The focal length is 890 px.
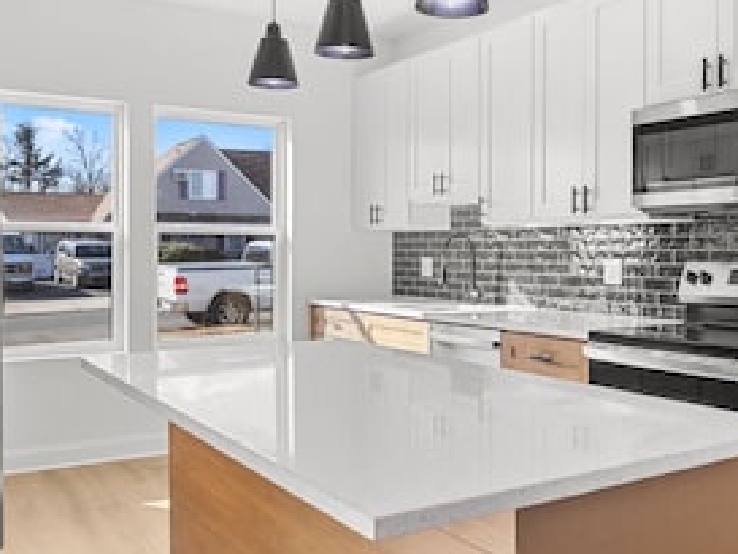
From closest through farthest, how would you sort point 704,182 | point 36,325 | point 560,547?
point 560,547, point 704,182, point 36,325

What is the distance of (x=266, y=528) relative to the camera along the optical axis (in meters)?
2.21

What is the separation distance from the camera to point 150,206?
537cm

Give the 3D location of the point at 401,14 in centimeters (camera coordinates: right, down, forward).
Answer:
(21, -164, 551)

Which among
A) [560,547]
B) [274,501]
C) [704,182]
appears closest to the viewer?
[560,547]

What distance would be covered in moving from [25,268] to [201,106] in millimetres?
1361

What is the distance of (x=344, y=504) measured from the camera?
1.18 metres

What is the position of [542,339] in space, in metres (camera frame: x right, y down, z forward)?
(0.75, 0.27, 3.79)

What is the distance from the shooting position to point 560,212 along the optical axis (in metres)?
4.11

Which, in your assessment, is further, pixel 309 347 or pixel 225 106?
pixel 225 106

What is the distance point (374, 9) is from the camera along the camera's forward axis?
5.39m

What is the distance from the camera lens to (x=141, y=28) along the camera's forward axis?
5.33 meters

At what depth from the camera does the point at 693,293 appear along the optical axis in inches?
145

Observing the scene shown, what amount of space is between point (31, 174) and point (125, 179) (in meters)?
0.49

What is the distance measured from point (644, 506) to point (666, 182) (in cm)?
226

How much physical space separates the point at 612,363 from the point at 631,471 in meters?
2.11

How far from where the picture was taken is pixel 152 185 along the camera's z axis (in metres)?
5.38

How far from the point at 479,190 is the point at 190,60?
2.02m

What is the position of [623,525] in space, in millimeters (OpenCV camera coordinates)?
(407, 396, 1392)

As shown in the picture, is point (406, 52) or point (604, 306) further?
point (406, 52)

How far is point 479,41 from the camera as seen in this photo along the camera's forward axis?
4.60 meters

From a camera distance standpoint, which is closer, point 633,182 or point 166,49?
point 633,182

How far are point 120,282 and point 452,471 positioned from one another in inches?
171
